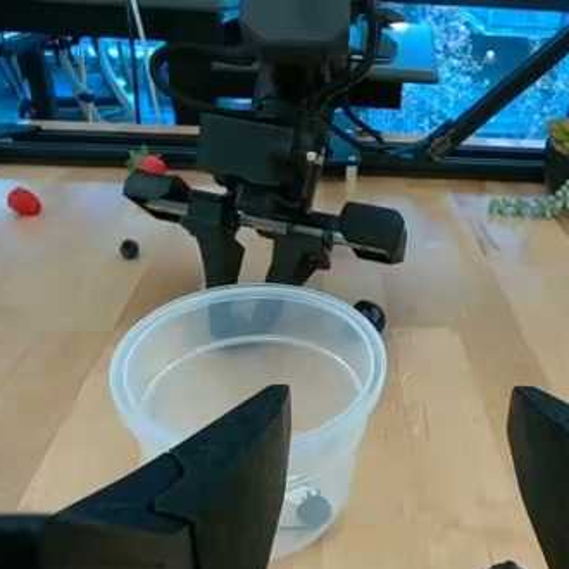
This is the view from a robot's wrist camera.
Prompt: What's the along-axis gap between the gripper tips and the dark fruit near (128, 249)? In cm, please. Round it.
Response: 35

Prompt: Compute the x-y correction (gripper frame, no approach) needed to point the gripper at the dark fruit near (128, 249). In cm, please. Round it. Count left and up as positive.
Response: 19, -5

